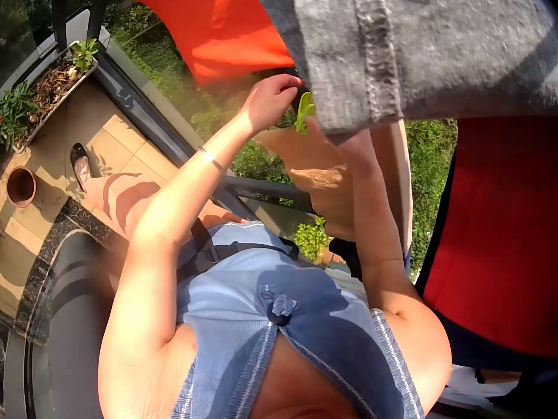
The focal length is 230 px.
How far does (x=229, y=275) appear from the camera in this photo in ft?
0.899

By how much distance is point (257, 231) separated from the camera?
1.460 ft

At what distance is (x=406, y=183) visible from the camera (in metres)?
0.427

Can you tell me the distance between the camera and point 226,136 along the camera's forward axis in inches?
11.08

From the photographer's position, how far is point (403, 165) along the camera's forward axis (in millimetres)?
393

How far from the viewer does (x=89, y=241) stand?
0.737m

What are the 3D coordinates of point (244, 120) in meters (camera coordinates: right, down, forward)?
(-0.044, -0.116, 0.281)

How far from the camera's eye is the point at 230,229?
415mm

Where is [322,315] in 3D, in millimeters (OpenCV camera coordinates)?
(47, 108, 214)

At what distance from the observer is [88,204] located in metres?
0.747

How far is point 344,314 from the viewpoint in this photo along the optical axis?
215 mm

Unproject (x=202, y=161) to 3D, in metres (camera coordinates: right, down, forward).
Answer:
(-0.097, -0.062, 0.276)
